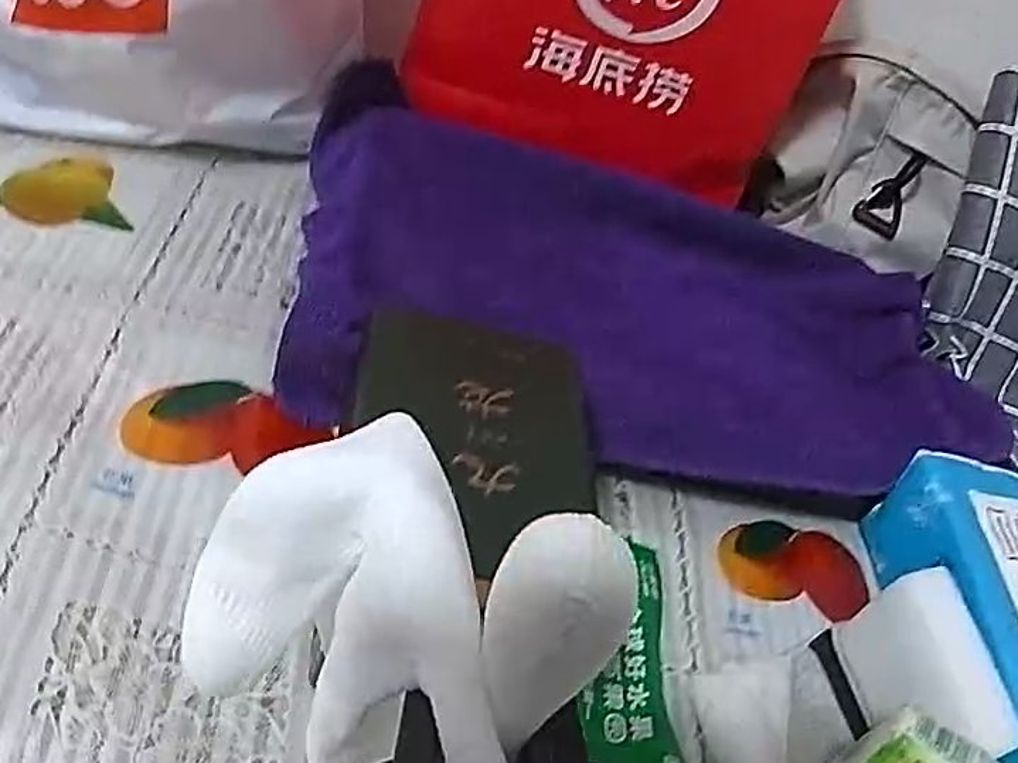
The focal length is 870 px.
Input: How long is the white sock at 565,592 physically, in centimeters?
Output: Around 2.6 cm long.
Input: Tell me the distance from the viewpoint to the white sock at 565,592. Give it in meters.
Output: 0.109 m from the camera.
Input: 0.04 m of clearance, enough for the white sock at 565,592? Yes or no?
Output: Yes
